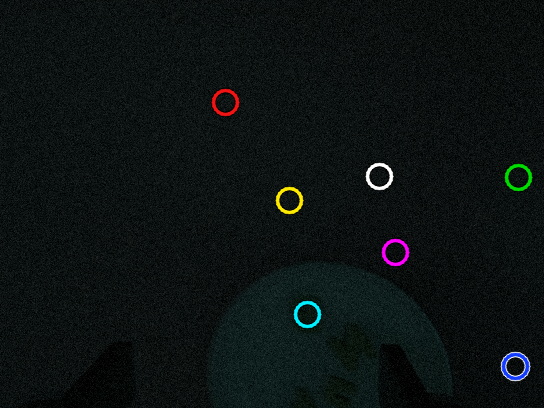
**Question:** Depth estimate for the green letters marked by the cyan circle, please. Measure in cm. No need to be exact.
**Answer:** About 36 cm from the camera.

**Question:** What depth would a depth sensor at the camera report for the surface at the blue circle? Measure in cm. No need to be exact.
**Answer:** Maybe 34 cm.

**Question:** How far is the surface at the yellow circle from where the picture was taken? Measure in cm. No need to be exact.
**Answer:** Looks like 37 cm.

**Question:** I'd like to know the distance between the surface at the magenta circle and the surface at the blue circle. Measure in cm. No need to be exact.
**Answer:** Estimated: 14 cm.

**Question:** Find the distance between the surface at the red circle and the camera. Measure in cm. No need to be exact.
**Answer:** Estimated at 39 cm.

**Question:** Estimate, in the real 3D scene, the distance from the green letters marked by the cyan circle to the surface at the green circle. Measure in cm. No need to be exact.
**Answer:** roughly 21 cm

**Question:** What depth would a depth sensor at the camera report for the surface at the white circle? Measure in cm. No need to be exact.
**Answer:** The depth is 36 cm.

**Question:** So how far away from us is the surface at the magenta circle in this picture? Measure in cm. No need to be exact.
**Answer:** Maybe 36 cm.

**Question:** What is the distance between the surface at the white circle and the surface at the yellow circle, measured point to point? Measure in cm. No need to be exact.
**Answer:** They're about 8 cm apart.

